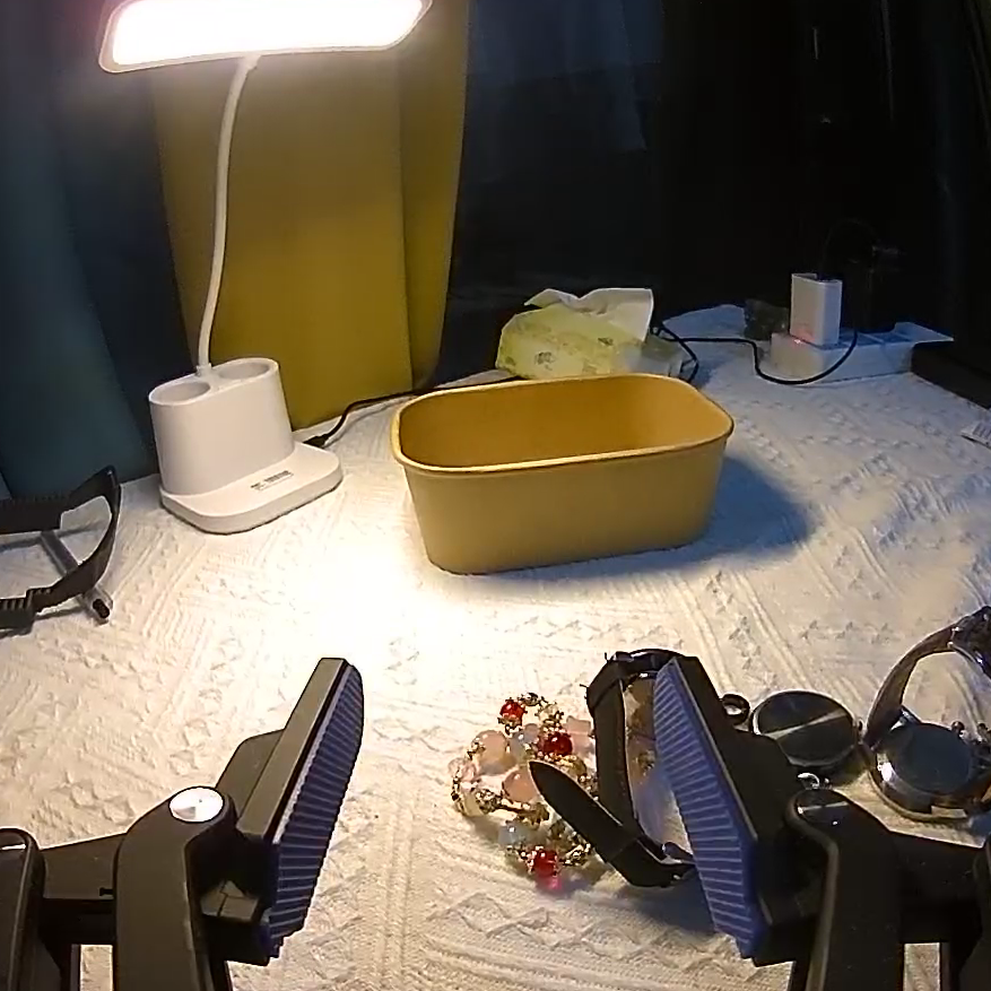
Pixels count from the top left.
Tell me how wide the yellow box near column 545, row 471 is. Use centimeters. Around 14.5 centimeters, I'd say.
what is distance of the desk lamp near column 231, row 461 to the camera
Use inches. Maybe 15.8 inches.
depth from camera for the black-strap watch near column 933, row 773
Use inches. About 7.0 inches from the camera.
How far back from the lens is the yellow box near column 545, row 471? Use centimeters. Estimated at 29.6 centimeters.
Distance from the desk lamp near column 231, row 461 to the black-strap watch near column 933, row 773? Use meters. That's roughly 0.392 meters.
